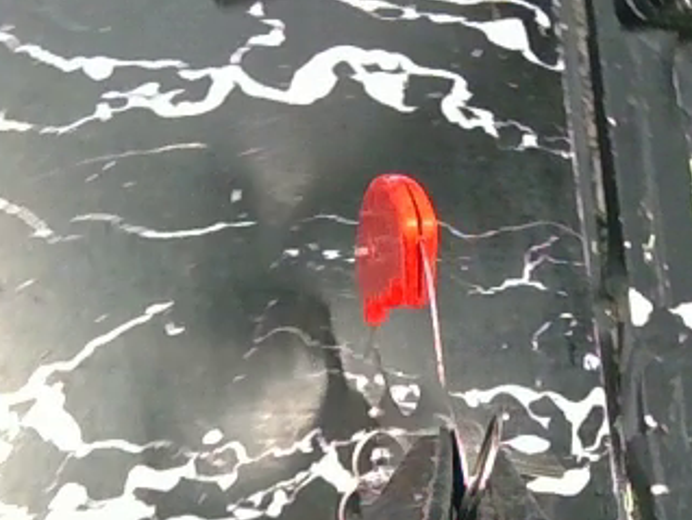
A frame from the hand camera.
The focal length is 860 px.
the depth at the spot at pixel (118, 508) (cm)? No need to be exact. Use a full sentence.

The spot at pixel (118, 508) has a depth from the camera of 25 cm.

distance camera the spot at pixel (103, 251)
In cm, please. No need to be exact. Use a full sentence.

The spot at pixel (103, 251) sits 27 cm from the camera.

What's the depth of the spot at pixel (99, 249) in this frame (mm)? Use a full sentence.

In camera coordinates, the spot at pixel (99, 249) has a depth of 273 mm.

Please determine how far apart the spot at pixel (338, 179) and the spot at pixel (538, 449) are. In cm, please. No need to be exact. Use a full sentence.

The real-world distance between the spot at pixel (338, 179) and the spot at pixel (538, 449) is approximately 12 cm.

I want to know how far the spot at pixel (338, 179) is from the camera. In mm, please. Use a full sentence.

Relative to the camera, the spot at pixel (338, 179) sits at a depth of 305 mm.

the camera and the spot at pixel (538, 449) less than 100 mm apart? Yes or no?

no

